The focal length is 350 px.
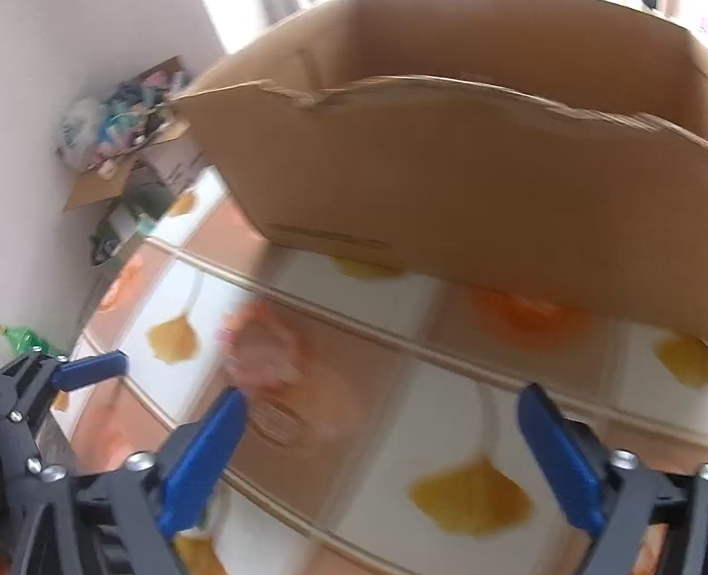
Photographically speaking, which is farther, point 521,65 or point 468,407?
point 521,65

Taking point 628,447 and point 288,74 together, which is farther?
point 288,74

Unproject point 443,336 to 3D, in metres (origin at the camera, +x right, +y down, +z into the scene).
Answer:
(0.040, 0.022, 0.154)

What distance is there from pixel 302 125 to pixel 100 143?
3.411 feet

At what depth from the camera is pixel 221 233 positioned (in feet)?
0.765

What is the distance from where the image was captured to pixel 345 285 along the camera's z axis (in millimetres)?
183

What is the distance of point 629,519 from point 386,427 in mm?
106

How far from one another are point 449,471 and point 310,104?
0.491 ft

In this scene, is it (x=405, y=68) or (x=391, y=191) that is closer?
(x=391, y=191)

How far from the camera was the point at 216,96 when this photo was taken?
0.129 m

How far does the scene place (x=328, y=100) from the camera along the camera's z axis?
0.110m

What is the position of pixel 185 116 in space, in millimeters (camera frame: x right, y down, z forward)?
(-89, -88, 151)

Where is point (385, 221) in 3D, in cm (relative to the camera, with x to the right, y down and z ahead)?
(1.4, -2.9, 15.4)

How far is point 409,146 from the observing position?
0.113m

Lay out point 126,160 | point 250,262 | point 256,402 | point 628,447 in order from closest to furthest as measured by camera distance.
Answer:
point 628,447 → point 256,402 → point 250,262 → point 126,160

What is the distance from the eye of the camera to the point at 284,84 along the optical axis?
0.220m

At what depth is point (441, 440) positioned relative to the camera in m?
0.130

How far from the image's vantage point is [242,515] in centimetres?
13.0

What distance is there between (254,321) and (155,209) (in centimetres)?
92.6

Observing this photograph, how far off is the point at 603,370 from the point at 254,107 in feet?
0.613

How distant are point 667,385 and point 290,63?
0.302 meters

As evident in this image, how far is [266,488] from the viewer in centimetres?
13.6

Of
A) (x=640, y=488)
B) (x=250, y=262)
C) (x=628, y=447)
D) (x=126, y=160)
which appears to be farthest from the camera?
(x=126, y=160)
